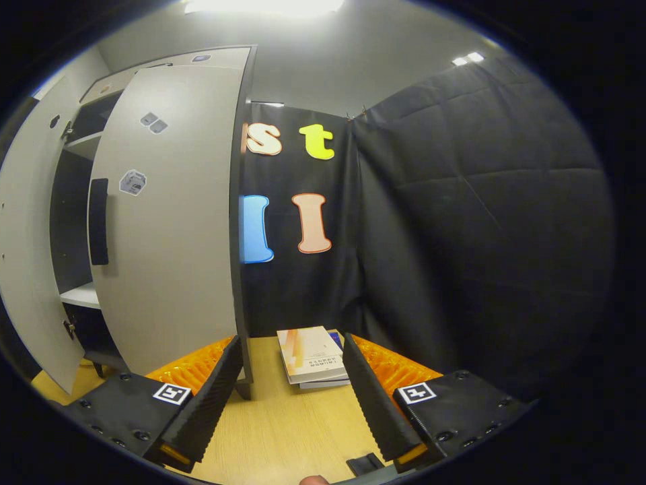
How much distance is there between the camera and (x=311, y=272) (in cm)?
104.2

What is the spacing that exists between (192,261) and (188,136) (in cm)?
22.9

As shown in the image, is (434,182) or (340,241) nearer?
(434,182)

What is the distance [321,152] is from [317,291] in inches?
33.07

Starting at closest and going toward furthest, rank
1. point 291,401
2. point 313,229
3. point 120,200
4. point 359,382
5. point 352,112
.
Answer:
point 359,382 < point 120,200 < point 291,401 < point 313,229 < point 352,112

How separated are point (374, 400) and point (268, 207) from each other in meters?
0.922

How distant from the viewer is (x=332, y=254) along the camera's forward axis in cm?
111.0

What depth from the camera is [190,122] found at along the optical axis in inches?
9.80

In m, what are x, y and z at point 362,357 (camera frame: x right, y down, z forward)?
(0.026, 0.078, 0.113)

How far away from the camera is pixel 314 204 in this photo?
1042mm

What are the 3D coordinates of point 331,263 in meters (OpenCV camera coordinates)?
(0.045, 0.119, 1.104)

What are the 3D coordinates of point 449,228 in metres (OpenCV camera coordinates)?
(0.477, -0.060, 0.704)

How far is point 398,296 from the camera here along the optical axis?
2.996 feet

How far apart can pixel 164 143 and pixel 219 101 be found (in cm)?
13.7

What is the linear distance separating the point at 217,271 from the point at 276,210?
676mm

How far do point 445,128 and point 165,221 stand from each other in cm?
95.2

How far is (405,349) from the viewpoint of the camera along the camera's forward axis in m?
0.821

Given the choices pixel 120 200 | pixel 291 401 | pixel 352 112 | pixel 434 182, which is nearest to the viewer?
pixel 120 200

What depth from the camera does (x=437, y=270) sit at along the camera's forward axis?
755 millimetres

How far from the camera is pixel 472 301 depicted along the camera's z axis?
1.995 ft

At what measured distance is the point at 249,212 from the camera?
0.798 meters

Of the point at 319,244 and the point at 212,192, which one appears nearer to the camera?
the point at 212,192

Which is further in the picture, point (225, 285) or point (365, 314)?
point (365, 314)
